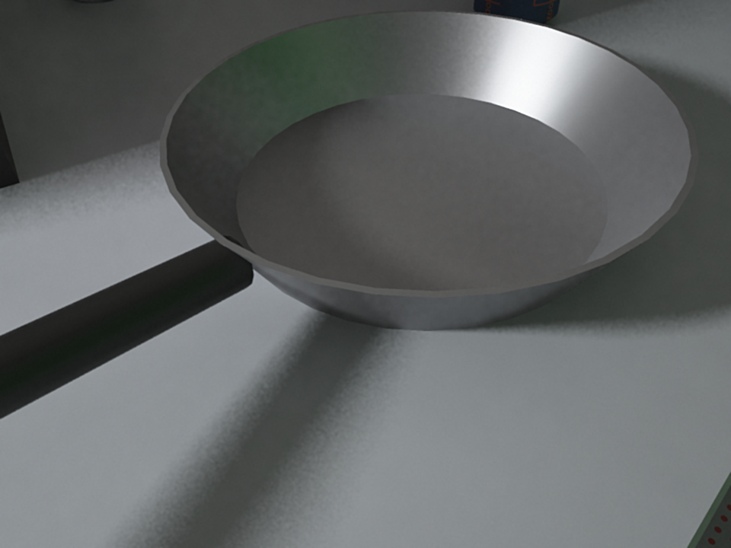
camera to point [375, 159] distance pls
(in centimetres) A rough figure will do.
That's 34 centimetres.
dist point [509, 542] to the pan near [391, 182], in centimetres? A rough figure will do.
Roughly 19 centimetres in a straight line.
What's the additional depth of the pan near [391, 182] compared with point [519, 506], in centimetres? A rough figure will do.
Roughly 12 centimetres farther from the camera.
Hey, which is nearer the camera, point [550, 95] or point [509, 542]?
Should be point [509, 542].
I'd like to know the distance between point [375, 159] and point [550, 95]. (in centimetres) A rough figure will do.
Best guess: 11 centimetres.
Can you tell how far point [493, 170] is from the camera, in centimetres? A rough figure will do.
It's 33 centimetres away.
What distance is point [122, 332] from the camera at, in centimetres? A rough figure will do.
Depth: 20 centimetres.
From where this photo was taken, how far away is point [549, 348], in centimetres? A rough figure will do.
Approximately 25 centimetres.
